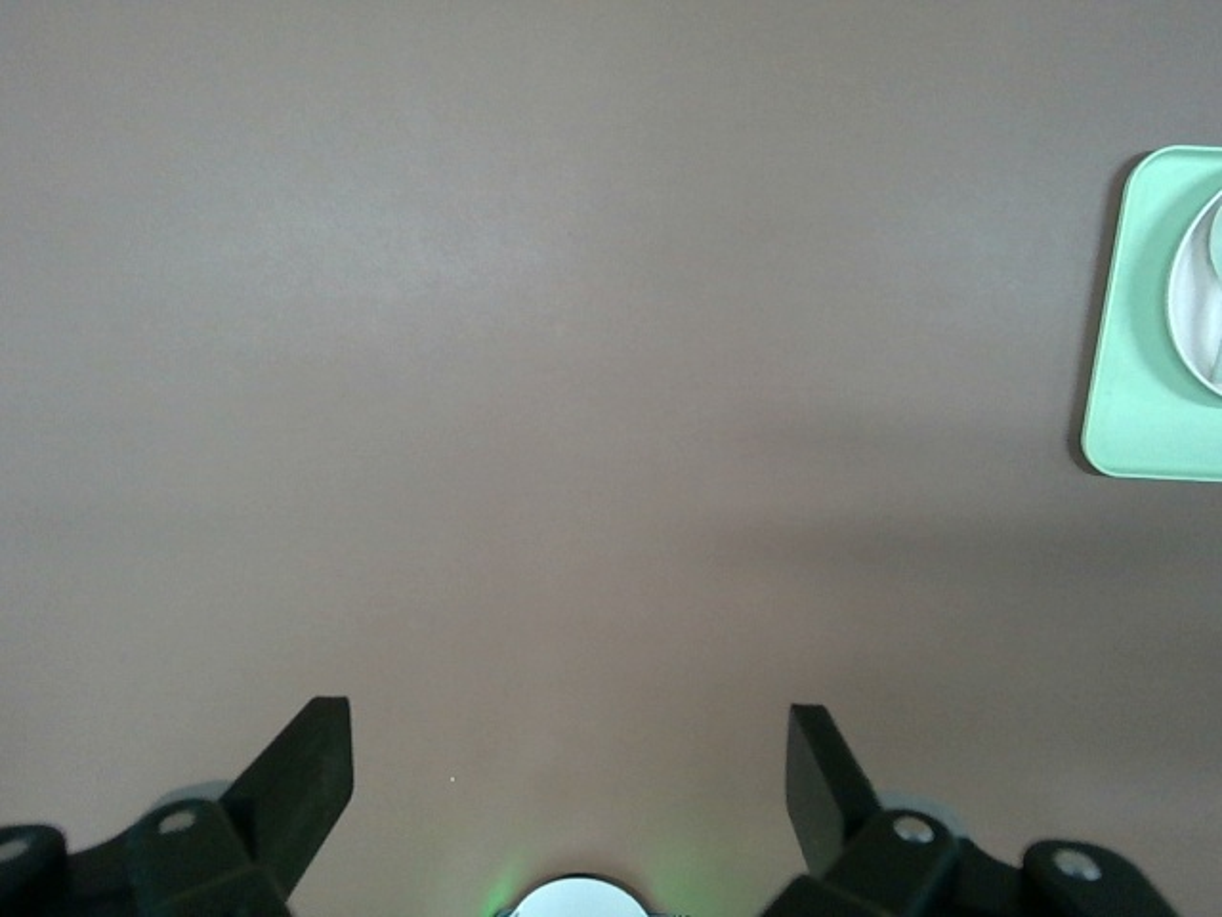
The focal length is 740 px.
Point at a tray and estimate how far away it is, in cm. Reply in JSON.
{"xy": [1152, 425], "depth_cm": 62.5}
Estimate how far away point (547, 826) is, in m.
0.710
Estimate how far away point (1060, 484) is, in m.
0.640
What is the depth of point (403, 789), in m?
0.706
